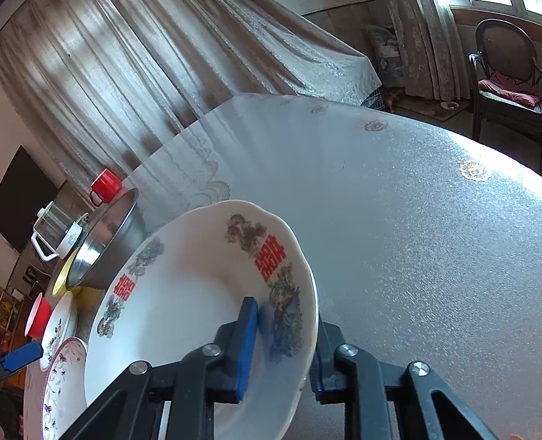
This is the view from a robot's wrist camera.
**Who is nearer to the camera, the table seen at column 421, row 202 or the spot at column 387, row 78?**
The table seen at column 421, row 202.

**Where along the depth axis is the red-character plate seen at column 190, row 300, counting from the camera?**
0.161 metres.

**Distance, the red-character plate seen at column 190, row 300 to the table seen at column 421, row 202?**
0.180 metres.

